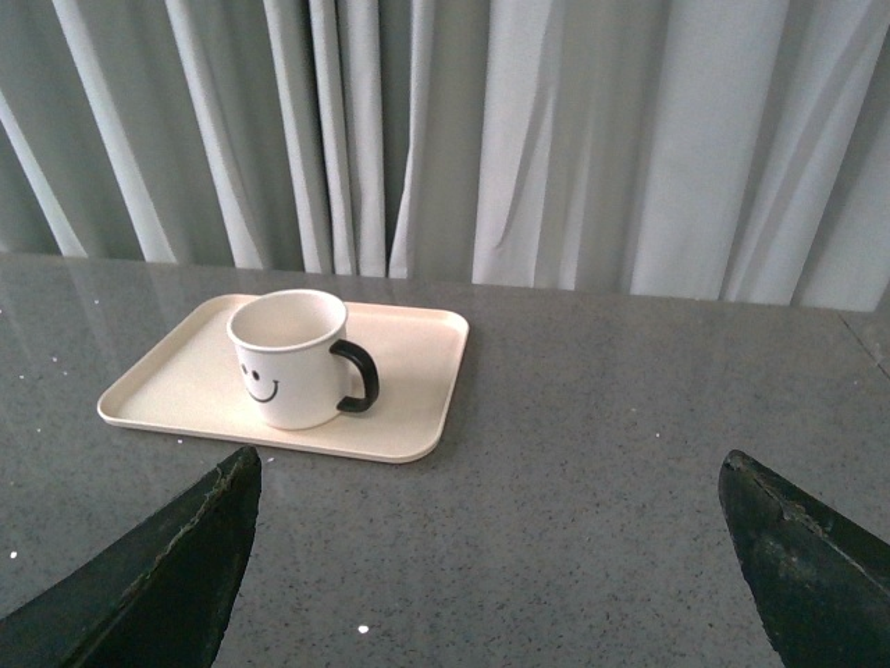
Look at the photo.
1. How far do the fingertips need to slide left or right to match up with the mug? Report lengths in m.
Left by 0.128 m
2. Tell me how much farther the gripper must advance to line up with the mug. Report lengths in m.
Roughly 0.281 m
